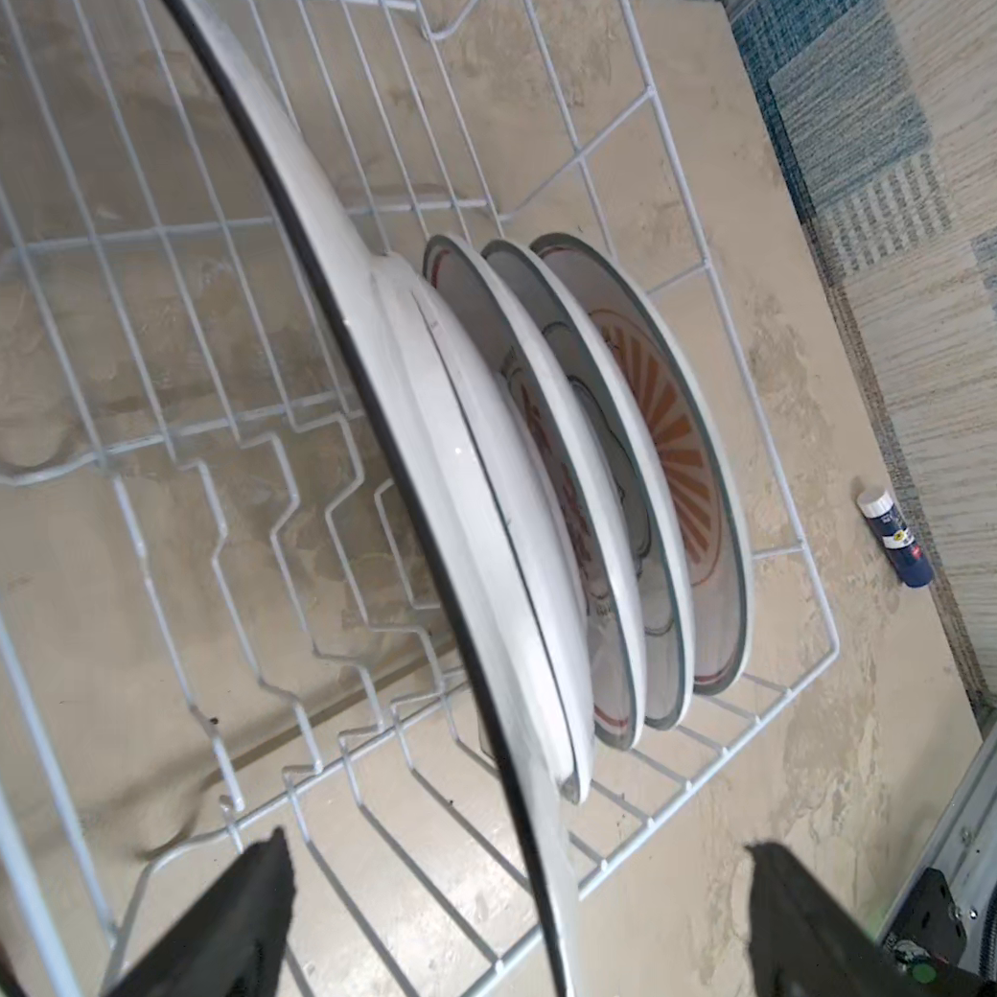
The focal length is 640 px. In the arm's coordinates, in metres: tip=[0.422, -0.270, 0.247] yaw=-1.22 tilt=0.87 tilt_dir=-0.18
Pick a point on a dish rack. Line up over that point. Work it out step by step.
Dish rack: at (321, 769)
Going straight down, the gripper lands at: (241, 760)
Gap right in the image: about 0.035 m
Gap up in the image: about -0.005 m
Image right, in the arm's axes = (cos(yaw), sin(yaw)) = (cos(-1.22), sin(-1.22)) = (0.344, -0.939)
Image up, in the arm's axes = (-sin(yaw), cos(yaw)) = (0.939, 0.344)
Move = gap right * image right + gap up * image up = 0.035 * (0.344, -0.939) + (-0.005) * (0.939, 0.344) = (0.007, -0.035) m
New position = tip + move = (0.422, -0.270) + (0.007, -0.035) = (0.429, -0.305) m
Length of the move = sqrt(0.007^2 + (-0.035)^2) = 0.036 m
Lined up already (within 0.02 m)? 0.036 >= 0.02, so no
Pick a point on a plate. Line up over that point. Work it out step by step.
Plate: at (647, 354)
Going straight down, the gripper lands at: (241, 760)
Gap right in the image: about 0.085 m
Gap up in the image: about 0.127 m
Image right, in the arm's axes = (cos(yaw), sin(yaw)) = (cos(-1.22), sin(-1.22)) = (0.344, -0.939)
Image up, in the arm's axes = (-sin(yaw), cos(yaw)) = (0.939, 0.344)
Move = gap right * image right + gap up * image up = 0.085 * (0.344, -0.939) + 0.127 * (0.939, 0.344) = (0.148, -0.036) m
New position = tip + move = (0.422, -0.270) + (0.148, -0.036) = (0.570, -0.306) m
Length of the move = sqrt(0.148^2 + (-0.036)^2) = 0.152 m
Lined up already (within 0.02 m)? 0.152 >= 0.02, so no
